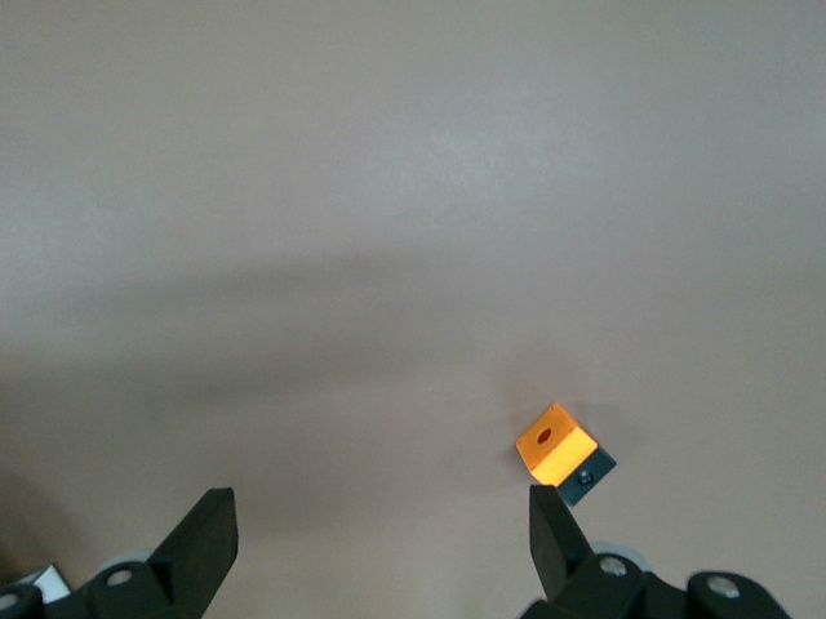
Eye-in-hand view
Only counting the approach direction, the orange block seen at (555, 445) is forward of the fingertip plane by 355 mm.
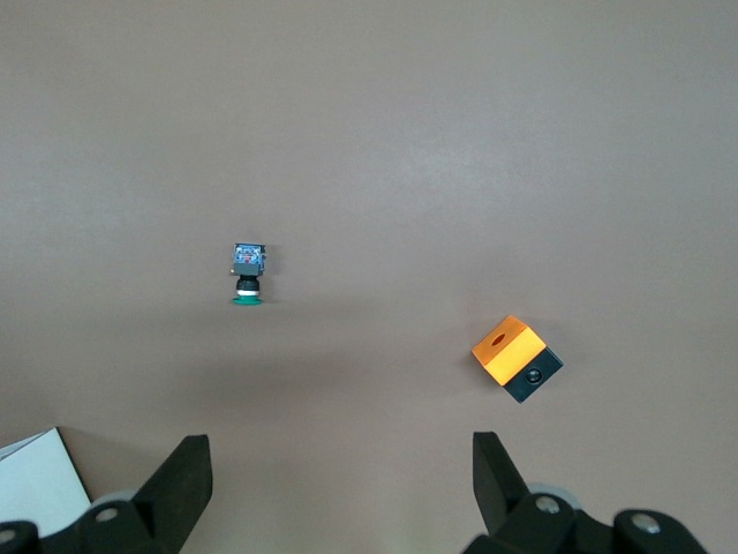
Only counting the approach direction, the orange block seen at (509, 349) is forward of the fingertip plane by 354 mm.
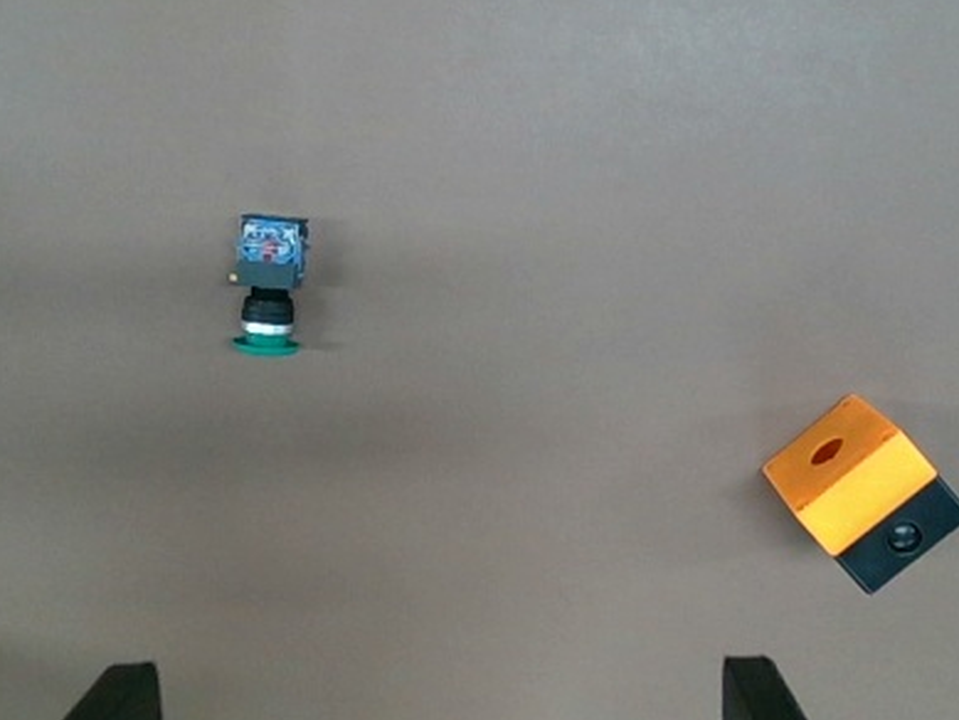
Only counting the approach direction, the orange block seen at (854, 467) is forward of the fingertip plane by 335 mm.
